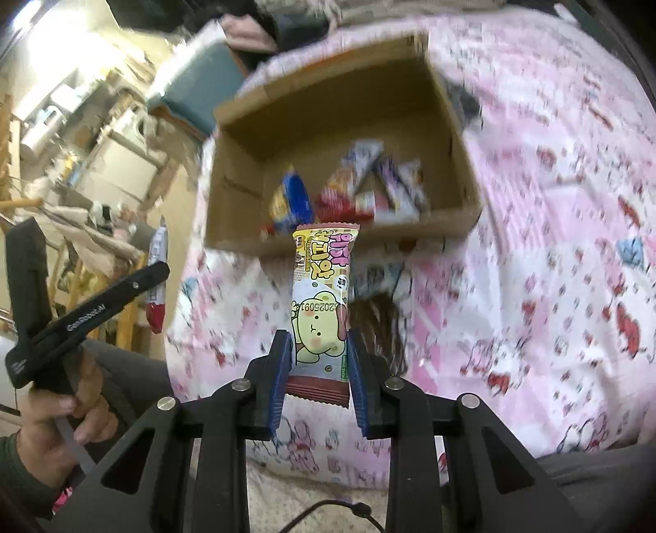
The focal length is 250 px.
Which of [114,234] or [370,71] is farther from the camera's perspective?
[114,234]

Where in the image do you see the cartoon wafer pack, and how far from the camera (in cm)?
(322, 303), 12.4 cm

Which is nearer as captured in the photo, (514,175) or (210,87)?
(514,175)

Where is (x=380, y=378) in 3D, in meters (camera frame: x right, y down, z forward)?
(0.022, 0.038, 0.082)

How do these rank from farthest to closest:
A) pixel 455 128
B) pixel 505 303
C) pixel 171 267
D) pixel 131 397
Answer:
pixel 171 267 → pixel 131 397 → pixel 505 303 → pixel 455 128

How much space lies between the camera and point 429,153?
0.253m

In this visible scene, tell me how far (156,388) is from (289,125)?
1.528 ft

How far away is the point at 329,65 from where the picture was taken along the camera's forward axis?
12.95 inches

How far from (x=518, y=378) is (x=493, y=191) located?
19.9 centimetres

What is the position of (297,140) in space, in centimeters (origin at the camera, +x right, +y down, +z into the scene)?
(-3.1, -19.8, 34.1)

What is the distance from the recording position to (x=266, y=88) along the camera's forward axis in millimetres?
384

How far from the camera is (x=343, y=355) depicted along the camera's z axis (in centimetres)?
11.5

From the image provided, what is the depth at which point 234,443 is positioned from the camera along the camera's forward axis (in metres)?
0.053

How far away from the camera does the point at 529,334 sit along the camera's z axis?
16.8cm

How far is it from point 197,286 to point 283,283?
18.1 cm

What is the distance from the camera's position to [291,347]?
11.9 cm

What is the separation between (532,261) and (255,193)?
36.7 centimetres

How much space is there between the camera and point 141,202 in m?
2.105
